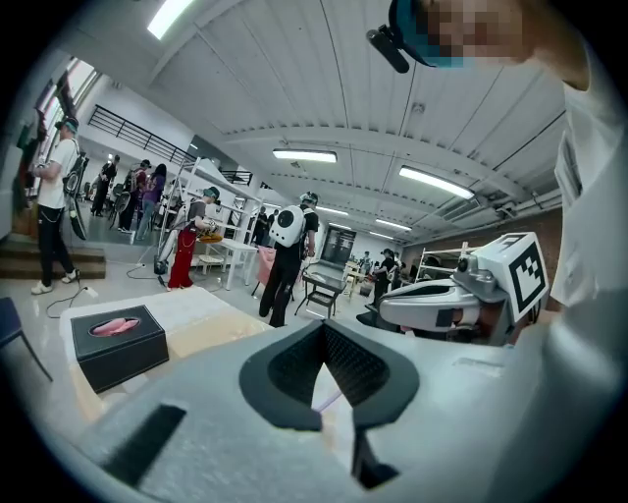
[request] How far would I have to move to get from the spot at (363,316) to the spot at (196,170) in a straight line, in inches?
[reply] 137.2
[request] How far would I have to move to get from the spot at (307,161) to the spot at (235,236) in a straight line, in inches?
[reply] 105.3
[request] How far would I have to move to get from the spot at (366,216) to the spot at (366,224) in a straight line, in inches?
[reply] 10.3
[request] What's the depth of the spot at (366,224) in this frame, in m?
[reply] 4.790
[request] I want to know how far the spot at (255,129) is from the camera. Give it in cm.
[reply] 220.5
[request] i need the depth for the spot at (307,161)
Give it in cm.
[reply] 305.5
